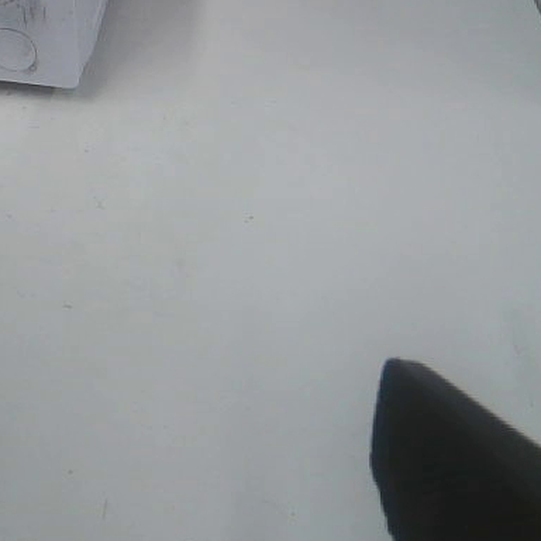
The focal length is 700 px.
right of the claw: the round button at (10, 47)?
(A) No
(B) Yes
A

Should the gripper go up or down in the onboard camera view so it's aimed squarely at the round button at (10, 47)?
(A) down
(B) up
B

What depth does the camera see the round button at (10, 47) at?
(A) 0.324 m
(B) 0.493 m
B

